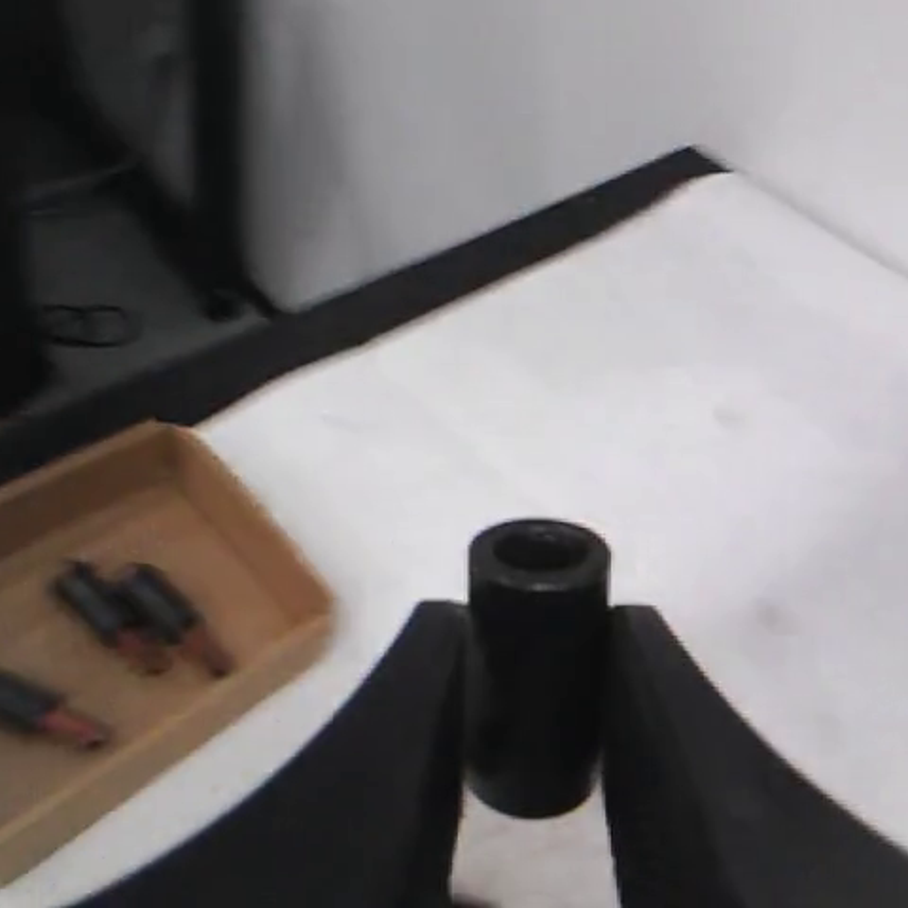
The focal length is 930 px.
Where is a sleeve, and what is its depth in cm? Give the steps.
Location: (540, 663)
Opposite edges: (540, 519), (540, 818)
Apparent span = 818 - 519 = 299 px
True span ≈ 3.6 cm
Distance = focal length * true span / apparent span = 930 * 3.6 / 299 = 11.2 cm
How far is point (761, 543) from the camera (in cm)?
57.5
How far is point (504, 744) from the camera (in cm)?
11.3
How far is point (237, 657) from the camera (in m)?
0.47
